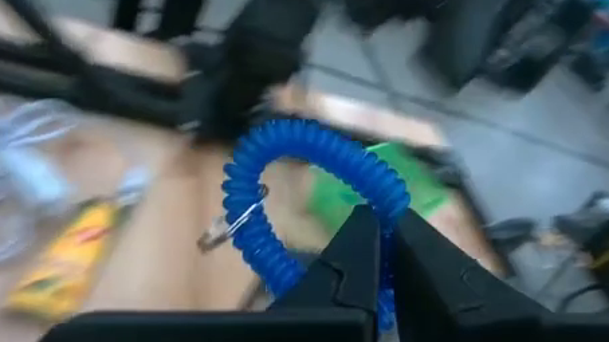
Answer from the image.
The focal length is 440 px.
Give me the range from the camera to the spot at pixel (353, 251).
About 7.9 cm.
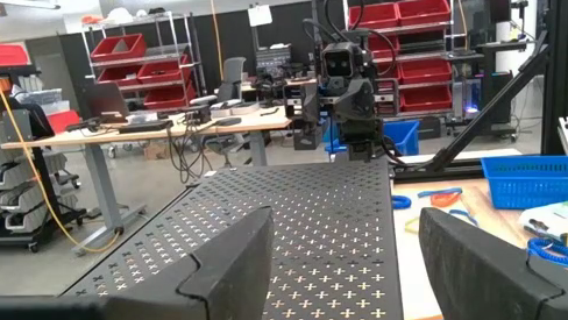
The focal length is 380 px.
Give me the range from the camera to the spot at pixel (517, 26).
About 352.4 cm.
